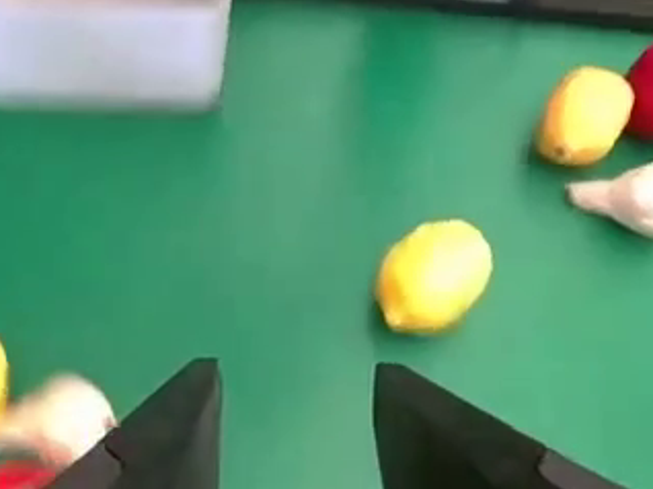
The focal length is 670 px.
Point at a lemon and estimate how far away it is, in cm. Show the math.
Pixel: (434, 272)
Edges: (386, 323), (478, 231)
Size in pixels = sqrt((478 - 386)**2 + (323 - 231)**2) = 130 px
True size ~ 6.8 cm
Depth = focal length * true size / size in pixels = 670 * 6.8 / 130 = 35.0 cm
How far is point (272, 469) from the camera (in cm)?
31.6
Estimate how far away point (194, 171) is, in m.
0.431
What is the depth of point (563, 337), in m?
0.360
